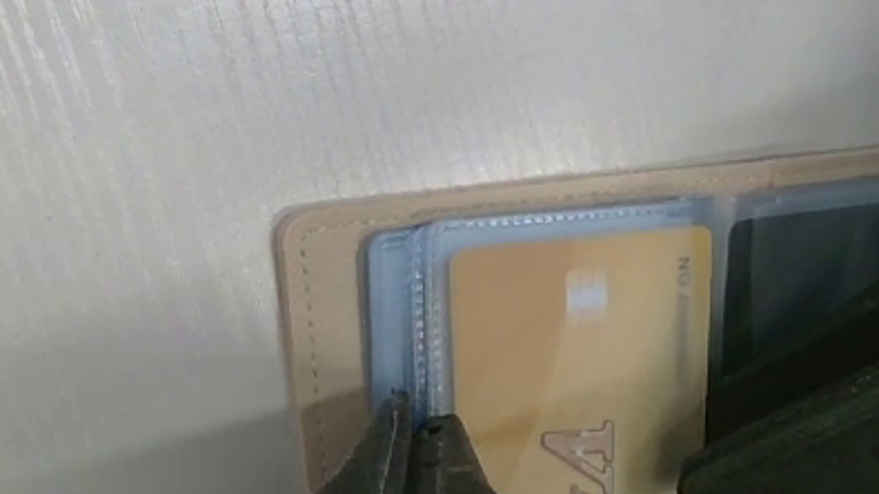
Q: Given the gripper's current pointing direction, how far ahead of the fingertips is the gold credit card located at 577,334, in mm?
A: 19 millimeters along the approach axis.
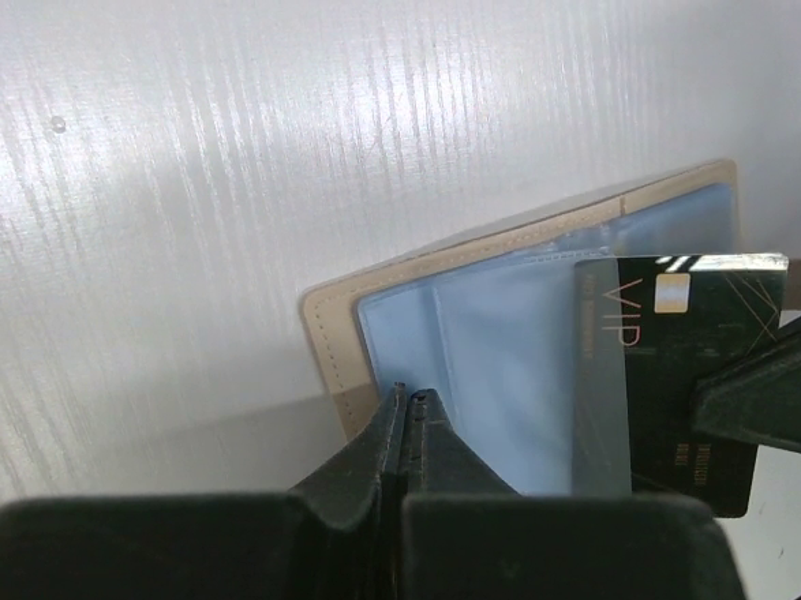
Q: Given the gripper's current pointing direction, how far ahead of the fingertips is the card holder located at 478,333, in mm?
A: 21 millimeters along the approach axis.
